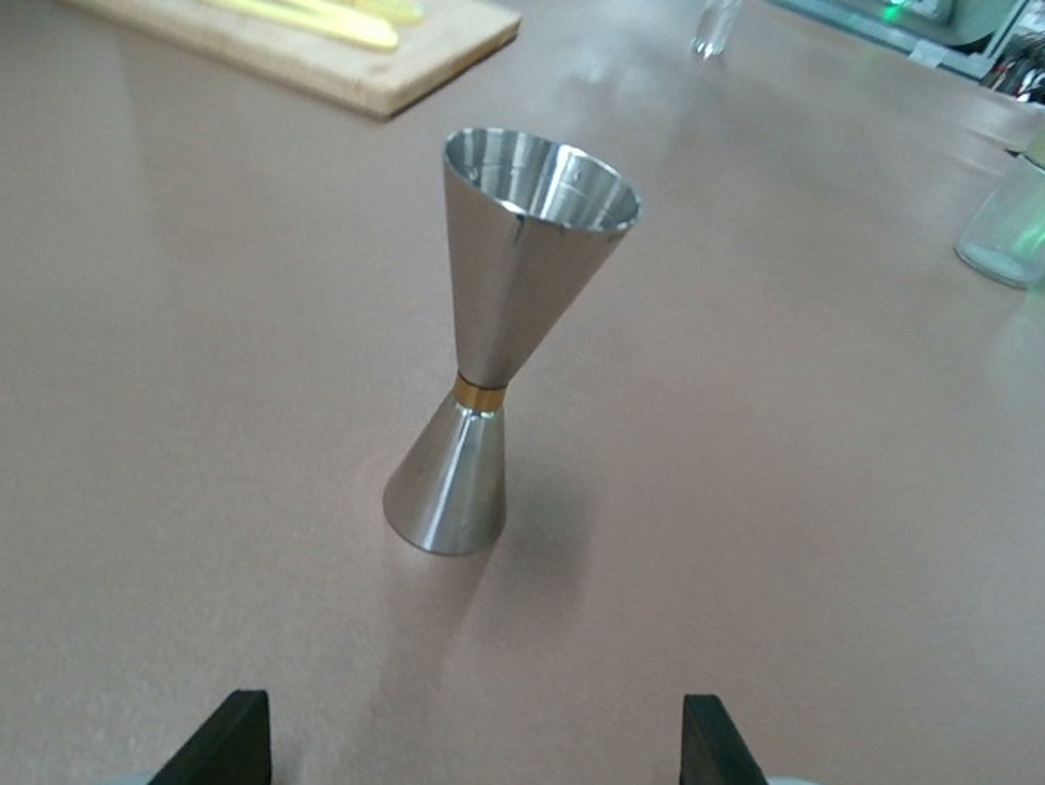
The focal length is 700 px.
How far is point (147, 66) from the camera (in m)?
0.41
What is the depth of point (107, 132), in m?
0.35
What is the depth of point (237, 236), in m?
0.31
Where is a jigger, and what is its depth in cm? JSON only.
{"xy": [499, 362], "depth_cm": 17.8}
